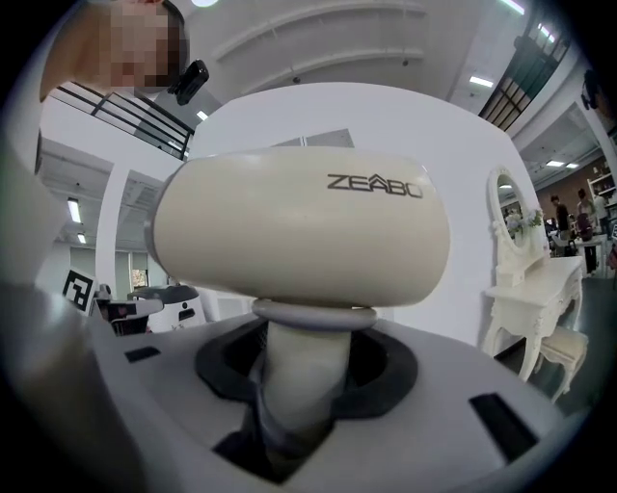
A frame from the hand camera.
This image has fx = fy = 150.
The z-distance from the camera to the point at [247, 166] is 6.6 cm.
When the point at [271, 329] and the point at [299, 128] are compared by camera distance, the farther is the point at [299, 128].
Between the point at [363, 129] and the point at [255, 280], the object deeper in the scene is the point at [363, 129].
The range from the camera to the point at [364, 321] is 6.5 cm.
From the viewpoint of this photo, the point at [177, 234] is 6.0 cm away.
